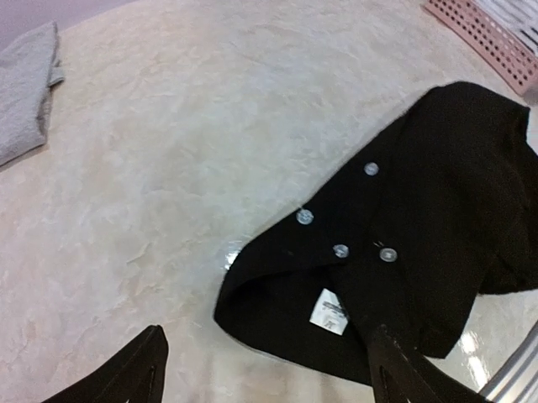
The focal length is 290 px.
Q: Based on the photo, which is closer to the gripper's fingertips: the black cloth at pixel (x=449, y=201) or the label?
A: The label.
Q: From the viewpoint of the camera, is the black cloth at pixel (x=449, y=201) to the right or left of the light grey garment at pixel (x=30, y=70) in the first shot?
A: Right.
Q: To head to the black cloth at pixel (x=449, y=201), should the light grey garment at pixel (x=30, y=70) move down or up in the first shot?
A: Down.
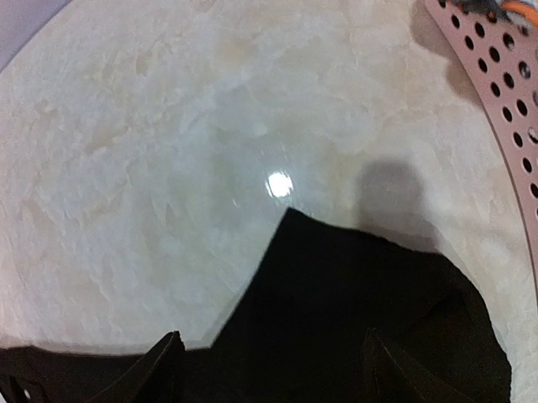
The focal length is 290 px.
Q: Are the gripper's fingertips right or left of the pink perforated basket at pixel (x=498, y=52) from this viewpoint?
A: Left.
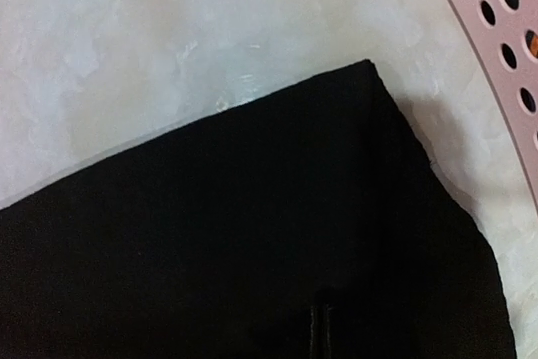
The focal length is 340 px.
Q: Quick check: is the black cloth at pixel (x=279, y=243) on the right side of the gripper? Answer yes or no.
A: No.
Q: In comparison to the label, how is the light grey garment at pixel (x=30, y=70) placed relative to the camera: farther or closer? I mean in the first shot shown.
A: Farther.
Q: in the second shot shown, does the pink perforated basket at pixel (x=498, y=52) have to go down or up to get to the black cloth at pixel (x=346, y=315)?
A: Down.
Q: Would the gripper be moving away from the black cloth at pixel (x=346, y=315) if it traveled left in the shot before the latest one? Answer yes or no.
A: Yes.
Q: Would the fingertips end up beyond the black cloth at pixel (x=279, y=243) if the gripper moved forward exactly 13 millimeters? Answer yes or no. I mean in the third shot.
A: No.
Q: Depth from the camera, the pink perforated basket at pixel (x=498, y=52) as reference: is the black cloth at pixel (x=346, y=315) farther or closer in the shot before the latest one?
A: Farther.
